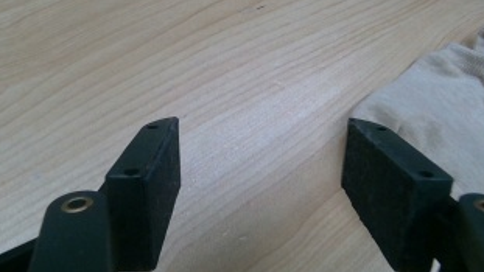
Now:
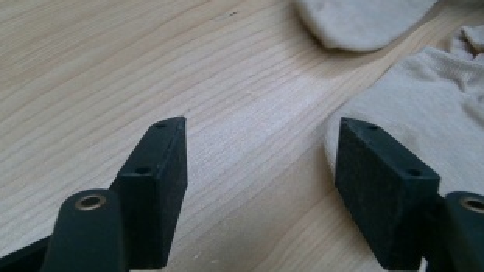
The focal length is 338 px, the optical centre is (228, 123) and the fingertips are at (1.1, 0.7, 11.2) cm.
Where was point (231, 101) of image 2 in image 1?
[258, 90]
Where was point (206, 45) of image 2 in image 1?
[234, 36]
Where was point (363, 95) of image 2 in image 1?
[387, 88]
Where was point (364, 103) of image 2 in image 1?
[389, 95]
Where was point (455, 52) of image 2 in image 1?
[479, 49]
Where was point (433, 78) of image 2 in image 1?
[456, 74]
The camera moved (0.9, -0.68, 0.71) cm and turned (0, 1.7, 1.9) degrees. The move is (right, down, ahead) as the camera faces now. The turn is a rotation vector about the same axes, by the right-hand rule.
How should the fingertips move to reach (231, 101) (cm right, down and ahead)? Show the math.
Match in image 1: (258, 90)
Lens distortion: small
With the camera's turn undone = (258, 90) rotated by (0, -1.7, -1.9) degrees = (247, 89)
Shift in x = 247 - 231 = 16 px
Pixels from centre = 247 - 228 = 19 px
Depth = (focal length · move right - pixels from centre · move ahead) / shift = (338 · 0.9 - 19 · 0.71) / 16 = (304.2 - 13.49) / 16 = 290.71 / 16 = 18.2 cm
Right of the camera = (x - centre x) · depth / focal length = (231 - 228) · 18.2 / 338 = 0.2 cm
Down from the camera = (y - centre y) · depth / focal length = (101 - 123) · 18.2 / 338 = -1.2 cm
From the fingertips = (right, down, depth) - fingertips = (0.2, -1.2, 18.2) - (1.1, 0.7, 11.2) = (-0.9, -1.9, 7.0) cm
Would the fingertips close on that exact spot? no
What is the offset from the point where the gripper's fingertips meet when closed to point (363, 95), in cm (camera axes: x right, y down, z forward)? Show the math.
Match in image 1: (387, 88)
Lens distortion: small
With the camera's turn undone = (387, 88) rotated by (0, -1.7, -1.9) degrees = (374, 83)
Shift in y = 83 - 95 = -12 px
Pixels from centre = 83 - 123 = -40 px
Depth = (focal length · move down - pixels from centre · move ahead) / shift = (338 · (-0.68) - (-40) · 0.71) / (-12) = (-229.84 - (-28.4)) / (-12) = -201.44 / (-12) = 16.8 cm
Right of the camera = (x - centre x) · depth / focal length = (363 - 228) · 16.8 / 338 = 6.7 cm
Down from the camera = (y - centre y) · depth / focal length = (95 - 123) · 16.8 / 338 = -1.4 cm
From the fingertips = (right, down, depth) - fingertips = (6.7, -1.4, 16.8) - (1.1, 0.7, 11.2) = (5.6, -2.1, 5.6) cm
Would the fingertips close on that exact spot? no
